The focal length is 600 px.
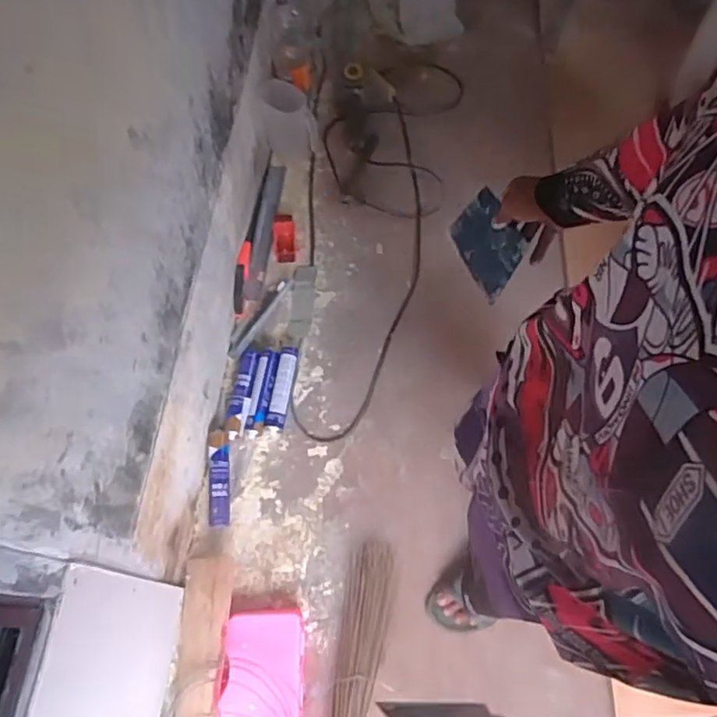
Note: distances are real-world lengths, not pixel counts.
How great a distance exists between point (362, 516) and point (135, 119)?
0.93 m

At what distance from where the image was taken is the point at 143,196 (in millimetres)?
973

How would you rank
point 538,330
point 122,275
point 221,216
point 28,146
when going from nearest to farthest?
point 538,330 < point 28,146 < point 122,275 < point 221,216

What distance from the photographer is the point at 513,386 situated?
522 mm

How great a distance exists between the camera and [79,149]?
79.4 centimetres

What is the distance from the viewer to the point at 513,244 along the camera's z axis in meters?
0.80

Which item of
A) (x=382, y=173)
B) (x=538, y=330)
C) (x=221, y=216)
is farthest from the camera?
(x=382, y=173)

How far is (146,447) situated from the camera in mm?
1076

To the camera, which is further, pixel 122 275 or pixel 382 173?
pixel 382 173

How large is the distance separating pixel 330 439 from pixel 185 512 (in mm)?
371

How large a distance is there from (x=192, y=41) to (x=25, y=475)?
87.8 centimetres

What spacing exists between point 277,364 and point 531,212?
90.4 centimetres

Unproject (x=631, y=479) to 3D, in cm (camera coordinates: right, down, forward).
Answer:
(13.5, 6.0, 29.8)

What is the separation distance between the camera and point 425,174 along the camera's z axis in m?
1.74

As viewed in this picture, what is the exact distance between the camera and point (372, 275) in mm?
1662

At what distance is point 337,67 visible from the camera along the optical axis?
6.518 ft

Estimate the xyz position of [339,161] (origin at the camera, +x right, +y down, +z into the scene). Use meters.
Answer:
(-0.058, -0.602, 1.849)

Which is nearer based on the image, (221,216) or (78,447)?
(78,447)

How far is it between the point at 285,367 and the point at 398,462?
0.37 meters

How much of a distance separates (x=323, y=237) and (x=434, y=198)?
0.34m

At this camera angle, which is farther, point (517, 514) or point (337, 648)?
point (337, 648)

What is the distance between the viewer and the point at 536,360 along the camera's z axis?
480 millimetres

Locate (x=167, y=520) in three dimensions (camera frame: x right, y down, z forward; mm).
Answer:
(-380, 323, 1201)
